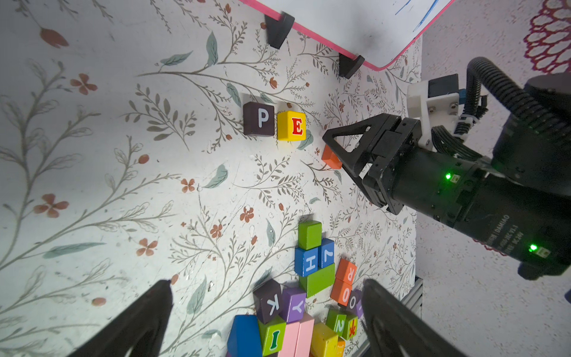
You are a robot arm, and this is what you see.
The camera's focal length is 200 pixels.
[request] How far from the tips of my gripper is the floral table cover at pixel (141, 195) (centimetres)? A rough figure will do.
[reply] I estimate 13 centimeters.
[request] How far off is the green block at pixel (318, 280) from the hand's fingertips (centimetres)? A rough figure will do.
[reply] Estimated at 20 centimeters.
